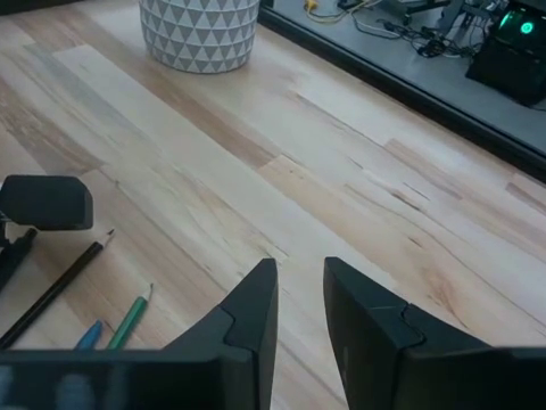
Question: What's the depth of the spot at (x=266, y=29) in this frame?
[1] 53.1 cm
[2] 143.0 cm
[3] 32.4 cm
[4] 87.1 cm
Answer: 1

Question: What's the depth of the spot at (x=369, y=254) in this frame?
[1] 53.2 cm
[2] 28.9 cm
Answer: 2

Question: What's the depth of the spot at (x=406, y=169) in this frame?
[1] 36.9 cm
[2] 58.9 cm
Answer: 1

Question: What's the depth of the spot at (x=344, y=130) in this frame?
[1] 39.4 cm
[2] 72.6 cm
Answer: 1

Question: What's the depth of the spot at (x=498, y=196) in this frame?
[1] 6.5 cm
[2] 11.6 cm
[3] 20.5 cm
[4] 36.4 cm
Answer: 4

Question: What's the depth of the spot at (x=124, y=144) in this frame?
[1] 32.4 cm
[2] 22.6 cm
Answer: 1

